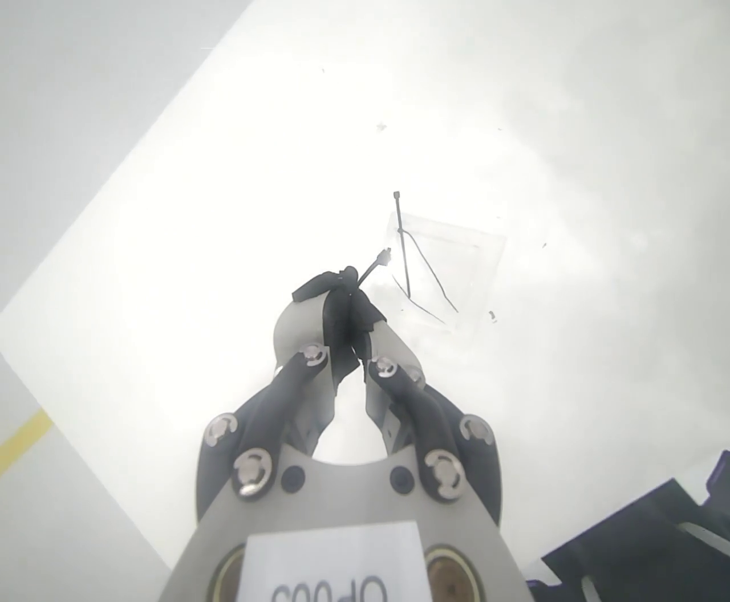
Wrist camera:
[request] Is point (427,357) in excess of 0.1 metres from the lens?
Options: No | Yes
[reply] Yes
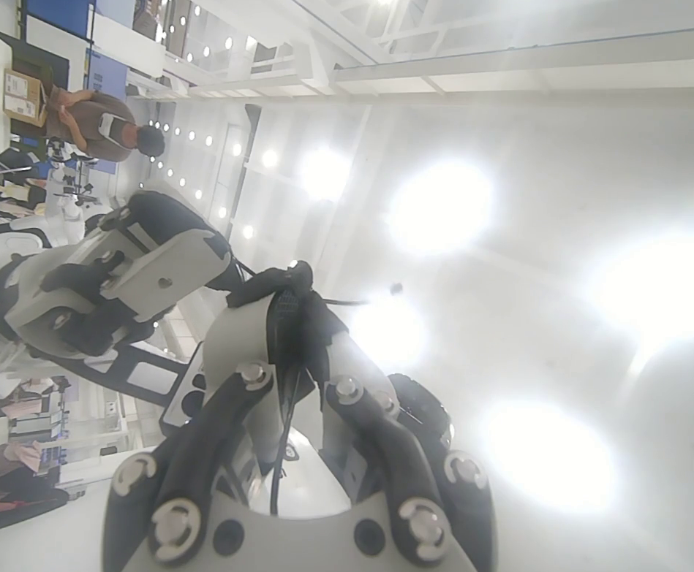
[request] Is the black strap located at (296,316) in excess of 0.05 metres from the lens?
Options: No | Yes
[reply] Yes
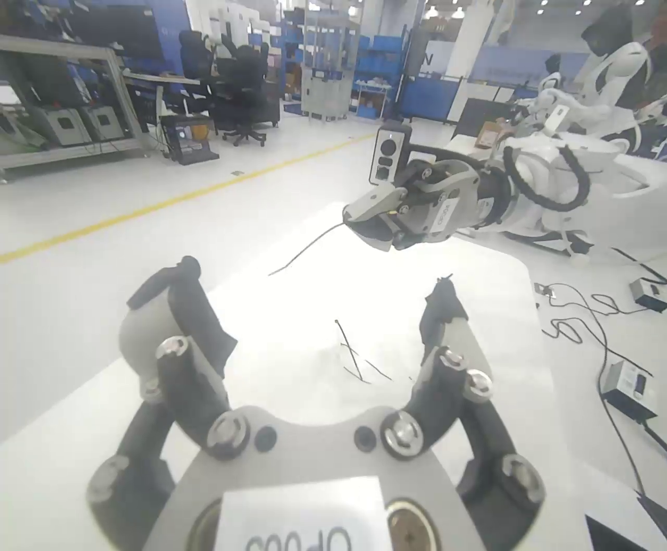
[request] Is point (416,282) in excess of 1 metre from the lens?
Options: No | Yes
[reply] No
